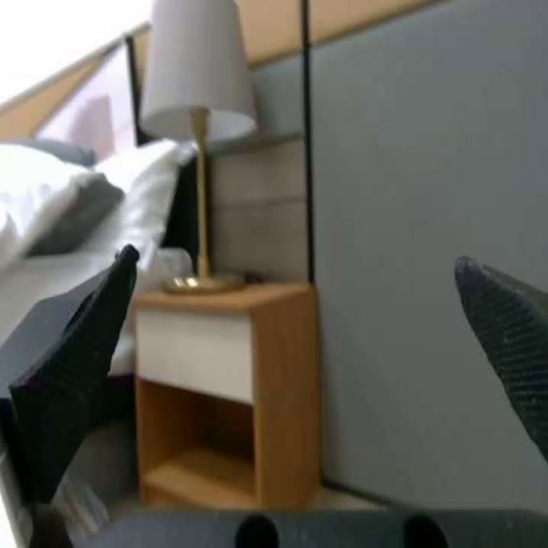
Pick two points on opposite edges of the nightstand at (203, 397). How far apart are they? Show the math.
True size: about 47.2 cm
Endpoints: (136, 398), (319, 396)
Size in pixels = sqrt((319 - 136)^2 + (398 - 396)^2) = 183 px
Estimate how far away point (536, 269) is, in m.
0.71
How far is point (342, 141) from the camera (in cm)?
91.7
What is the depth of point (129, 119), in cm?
122.3
